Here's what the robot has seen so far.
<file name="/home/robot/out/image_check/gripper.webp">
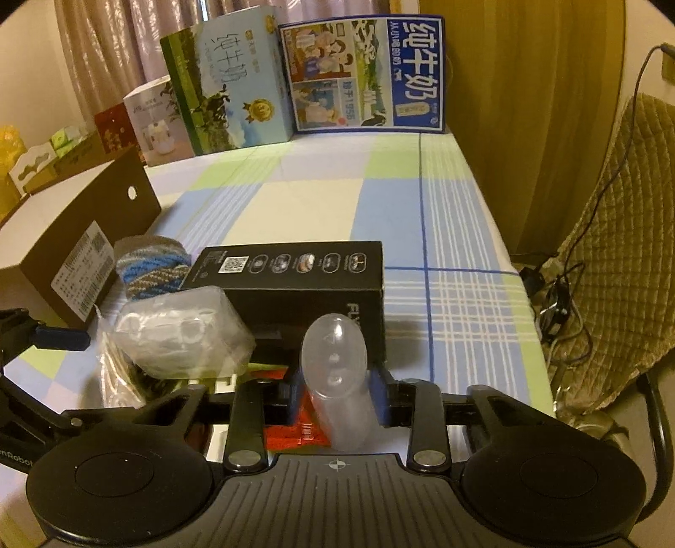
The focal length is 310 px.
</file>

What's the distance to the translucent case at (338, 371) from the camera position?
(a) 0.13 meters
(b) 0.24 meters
(a) 0.13 meters
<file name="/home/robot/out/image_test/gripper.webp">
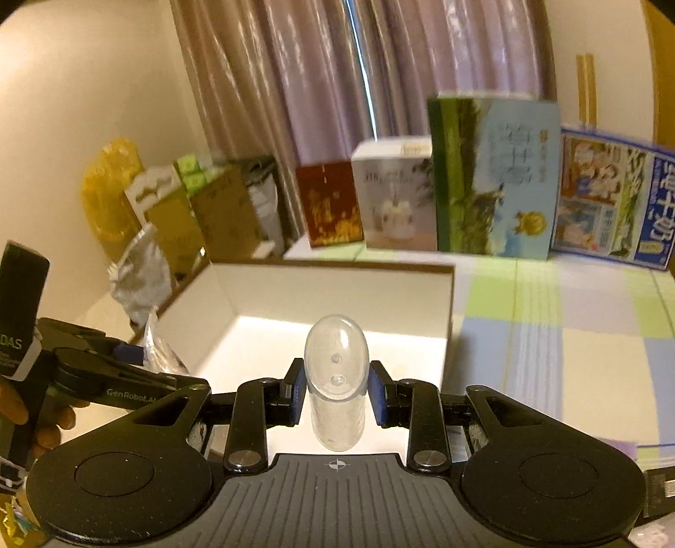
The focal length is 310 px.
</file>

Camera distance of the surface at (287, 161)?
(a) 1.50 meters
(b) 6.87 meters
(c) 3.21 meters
(a) 1.50 meters
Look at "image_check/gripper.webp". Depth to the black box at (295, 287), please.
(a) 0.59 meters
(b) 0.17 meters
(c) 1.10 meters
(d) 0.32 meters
(b) 0.17 meters
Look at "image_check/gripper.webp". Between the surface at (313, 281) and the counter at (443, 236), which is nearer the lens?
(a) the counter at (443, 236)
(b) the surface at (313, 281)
(b) the surface at (313, 281)
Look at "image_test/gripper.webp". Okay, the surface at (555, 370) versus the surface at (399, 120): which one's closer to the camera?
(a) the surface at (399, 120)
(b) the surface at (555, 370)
(b) the surface at (555, 370)
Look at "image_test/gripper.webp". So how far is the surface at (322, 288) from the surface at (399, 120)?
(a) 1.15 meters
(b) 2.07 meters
(a) 1.15 meters
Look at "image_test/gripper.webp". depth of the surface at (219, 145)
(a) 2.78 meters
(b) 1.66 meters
(b) 1.66 meters
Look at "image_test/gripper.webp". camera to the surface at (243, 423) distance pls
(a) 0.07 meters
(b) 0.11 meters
(a) 0.07 meters
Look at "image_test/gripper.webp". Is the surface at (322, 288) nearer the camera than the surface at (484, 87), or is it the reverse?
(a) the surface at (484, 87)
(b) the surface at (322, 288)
(b) the surface at (322, 288)
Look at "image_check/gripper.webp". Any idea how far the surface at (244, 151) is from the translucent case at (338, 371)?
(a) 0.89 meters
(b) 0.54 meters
(b) 0.54 meters
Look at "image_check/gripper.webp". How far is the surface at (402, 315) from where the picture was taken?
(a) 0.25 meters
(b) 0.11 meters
(a) 0.25 meters
